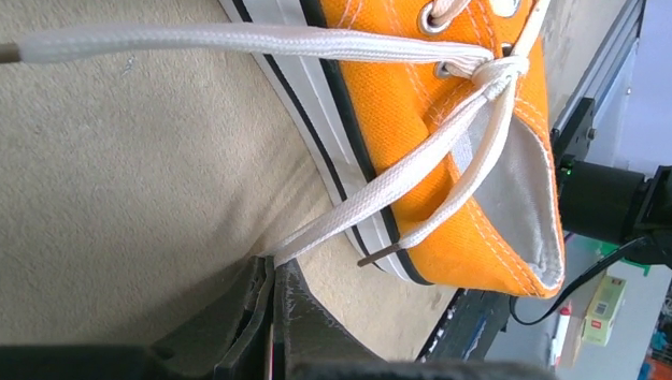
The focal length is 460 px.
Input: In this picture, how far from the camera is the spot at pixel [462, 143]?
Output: 144 millimetres
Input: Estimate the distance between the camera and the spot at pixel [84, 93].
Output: 93 millimetres
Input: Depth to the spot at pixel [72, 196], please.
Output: 97 millimetres
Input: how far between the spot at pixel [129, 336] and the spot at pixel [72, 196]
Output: 44 millimetres
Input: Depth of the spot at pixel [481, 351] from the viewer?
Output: 392 millimetres
